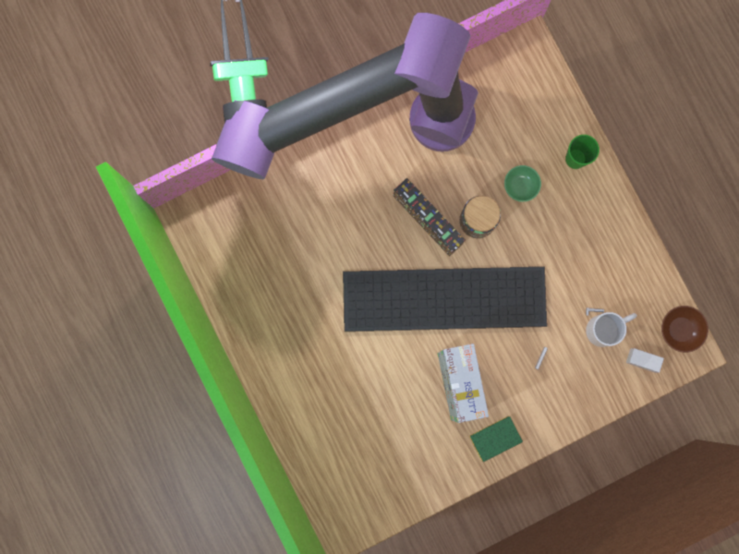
(1) If you measured from the camera, would pixel <261, 552> or the keyboard at <444, 298> be closer?
Solution: The keyboard at <444, 298>.
(2) Who is nearer to the camera, pixel <27, 500> or the jar at <479, 217>?
Solution: The jar at <479, 217>.
(3) Work out how far pixel <453, 146> is from the camera's viewpoint. No need to be exact.
Solution: 2.7 metres.
(4) How much distance separates the camera from the bowl at <522, 183>? No need to be exact.
Solution: 2.7 metres.
(5) Can you measure the jar at <479, 217> to pixel <434, 142>? No need to be exact.
Solution: 0.2 metres.
(6) Report the depth value at the cup at <582, 151>. No need to be exact.
Solution: 2.7 metres.
(7) What's the distance from my viewpoint to pixel <434, 142>? No need to be exact.
Solution: 2.7 metres.
(8) Please estimate how far the bowl at <522, 183> lies from the keyboard at <444, 298>. No need to be exact.
Solution: 0.3 metres.
